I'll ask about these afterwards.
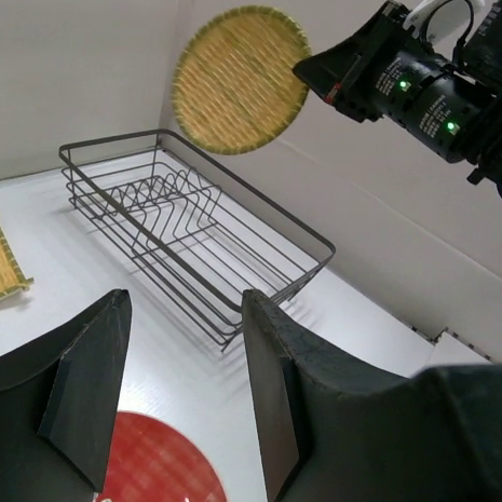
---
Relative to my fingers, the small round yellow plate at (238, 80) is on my right.
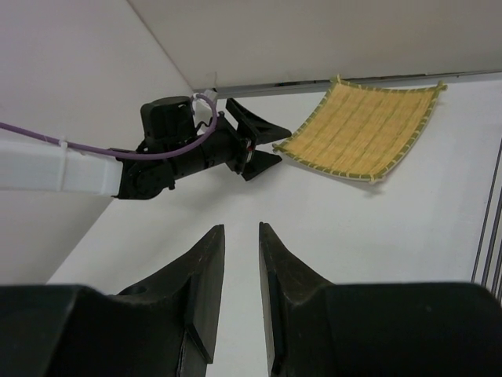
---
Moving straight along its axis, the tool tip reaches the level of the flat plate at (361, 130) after 0.342 meters.
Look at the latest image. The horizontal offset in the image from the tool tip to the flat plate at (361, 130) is 0.195 meters to the right.
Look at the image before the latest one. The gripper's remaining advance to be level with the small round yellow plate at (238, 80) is 0.387 meters.
